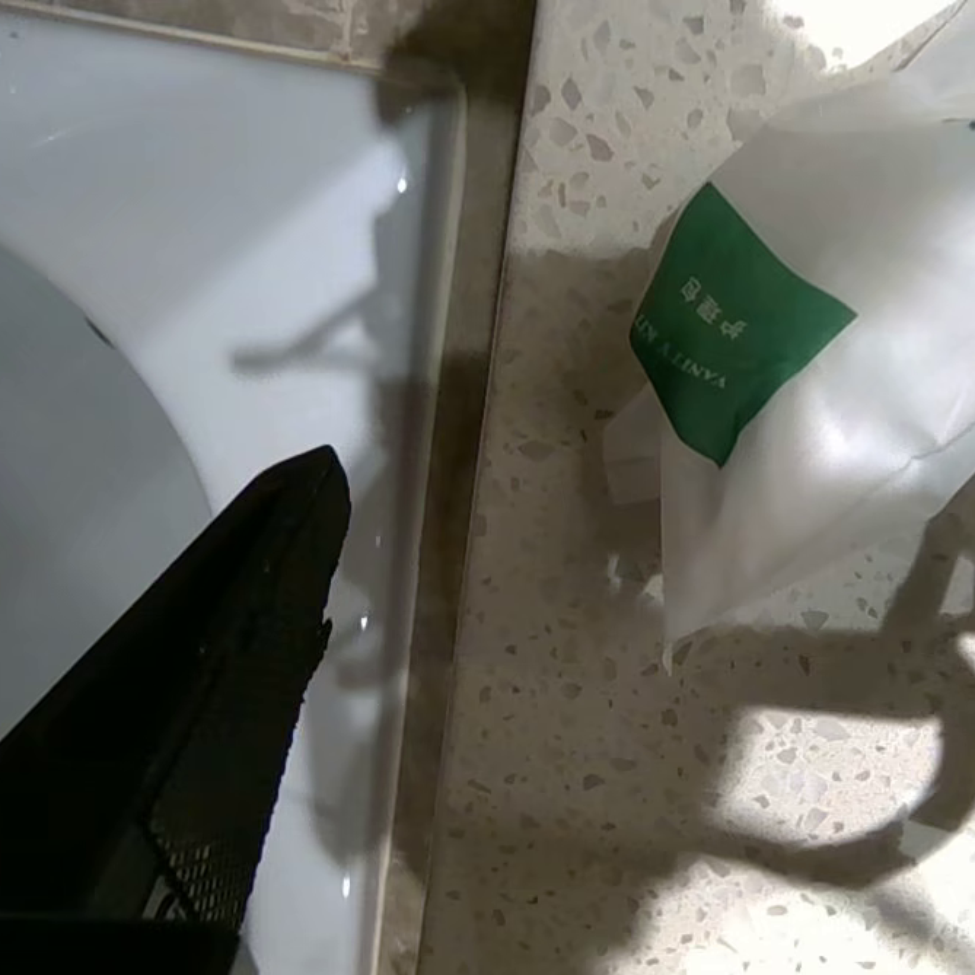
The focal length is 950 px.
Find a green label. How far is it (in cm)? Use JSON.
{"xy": [733, 322], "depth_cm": 11.5}
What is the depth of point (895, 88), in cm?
11.7
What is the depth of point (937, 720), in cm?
16.2
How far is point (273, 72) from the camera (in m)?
0.36
